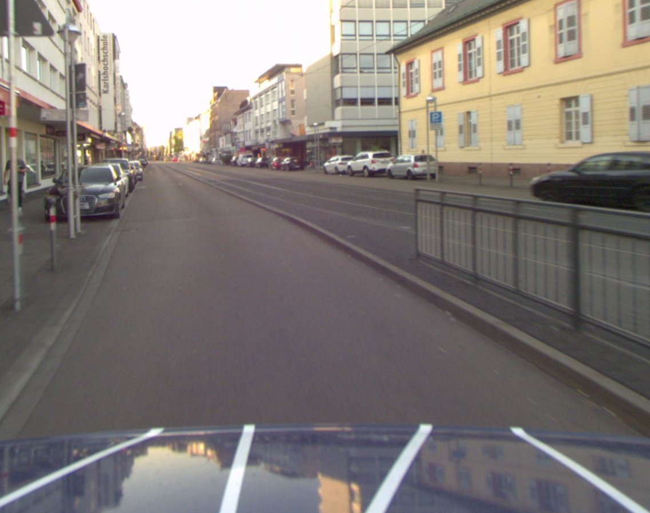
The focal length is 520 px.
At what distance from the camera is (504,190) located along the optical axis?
21.7 m

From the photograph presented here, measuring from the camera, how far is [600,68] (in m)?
21.9

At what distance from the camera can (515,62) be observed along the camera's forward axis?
88.9ft

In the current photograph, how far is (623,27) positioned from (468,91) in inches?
403

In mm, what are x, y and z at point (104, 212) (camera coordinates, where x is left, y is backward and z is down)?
(5515, -12309, -1054)

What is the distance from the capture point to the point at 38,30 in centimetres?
459

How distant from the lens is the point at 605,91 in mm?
21839

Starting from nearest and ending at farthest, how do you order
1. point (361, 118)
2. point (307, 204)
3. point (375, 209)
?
point (375, 209)
point (307, 204)
point (361, 118)

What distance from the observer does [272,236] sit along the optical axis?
1069 cm

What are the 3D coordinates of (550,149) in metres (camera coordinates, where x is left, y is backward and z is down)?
(-10.06, -25.13, -5.05)

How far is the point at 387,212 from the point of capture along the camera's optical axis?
14.0m

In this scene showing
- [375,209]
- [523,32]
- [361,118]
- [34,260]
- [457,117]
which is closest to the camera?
[34,260]

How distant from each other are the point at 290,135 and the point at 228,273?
224 feet

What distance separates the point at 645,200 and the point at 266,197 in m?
11.4

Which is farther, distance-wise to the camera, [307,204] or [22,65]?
[22,65]

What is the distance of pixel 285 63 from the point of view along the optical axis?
234ft

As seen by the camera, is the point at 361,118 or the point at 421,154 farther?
the point at 361,118

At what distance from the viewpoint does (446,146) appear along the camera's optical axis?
33.1m

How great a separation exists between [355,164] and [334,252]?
1107 inches

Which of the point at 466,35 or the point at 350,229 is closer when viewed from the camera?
the point at 350,229

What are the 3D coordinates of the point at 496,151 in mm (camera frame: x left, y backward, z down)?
(-8830, -28671, -5676)

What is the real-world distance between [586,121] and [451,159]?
409 inches

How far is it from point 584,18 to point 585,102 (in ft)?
11.4
